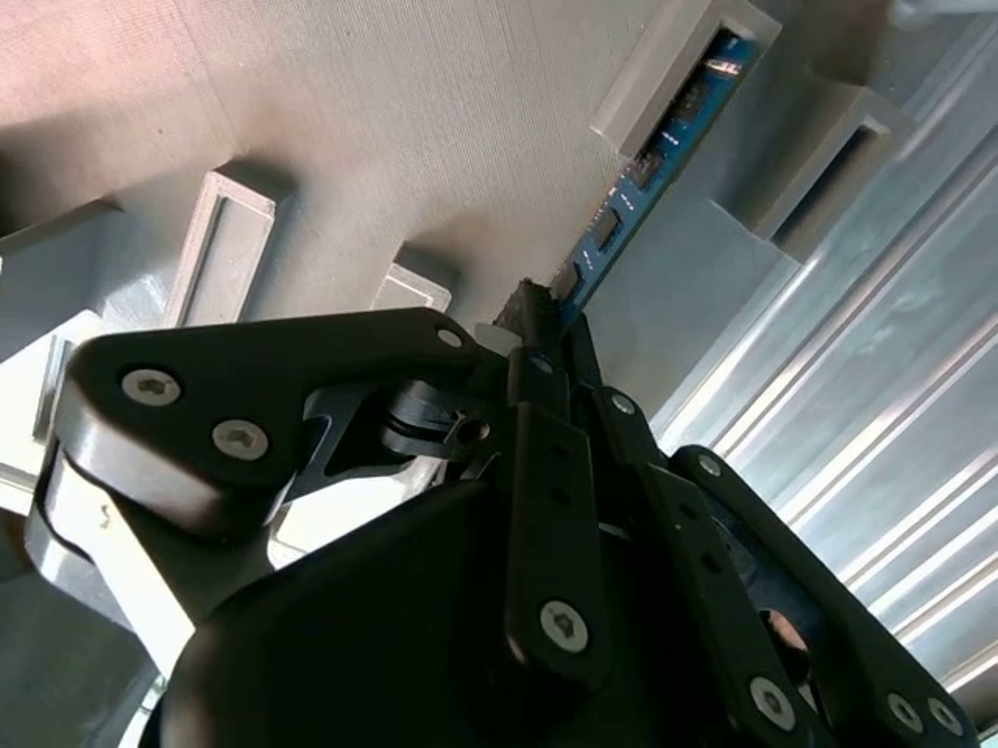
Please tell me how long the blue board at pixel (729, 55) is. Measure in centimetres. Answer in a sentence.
In the real world, the longest dimension of the blue board at pixel (729, 55) is about 6.9 centimetres.
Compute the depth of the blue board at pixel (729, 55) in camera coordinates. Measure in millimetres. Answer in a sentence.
The camera is separated from the blue board at pixel (729, 55) by 119 millimetres.
